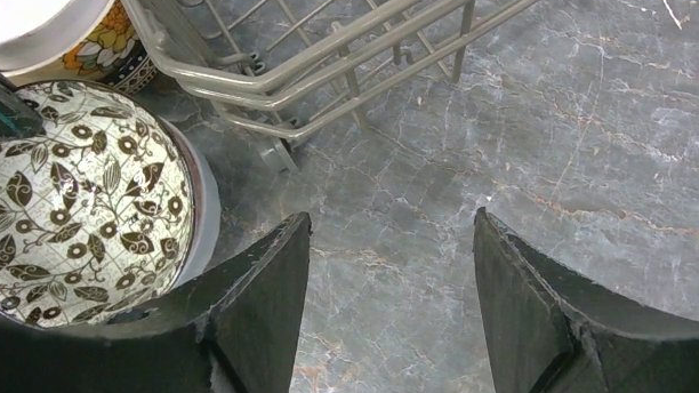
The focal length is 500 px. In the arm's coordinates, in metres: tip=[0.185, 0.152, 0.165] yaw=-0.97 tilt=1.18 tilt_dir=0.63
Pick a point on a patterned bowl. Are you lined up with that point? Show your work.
Patterned bowl: pixel (64, 199)
Spot straight below the gripper: (407, 269)
Error right in the image ≈ -0.179 m
Error up in the image ≈ 0.031 m
Image right, in the arm's axes = (cos(yaw), sin(yaw)) = (cos(-0.97), sin(-0.97)) = (0.565, -0.825)
Image up, in the arm's axes = (-sin(yaw), cos(yaw)) = (0.825, 0.565)
Move = error right × image right + error up × image up = -0.179 × (0.565, -0.825) + 0.031 × (0.825, 0.565) = (-0.076, 0.165) m
Target = tip + move = (0.185, 0.152) + (-0.076, 0.165) = (0.109, 0.317) m
Distance to move = √((-0.076)² + 0.165²) = 0.182 m
Lined up (within 0.02 m)? 0.182 ≥ 0.02, so no
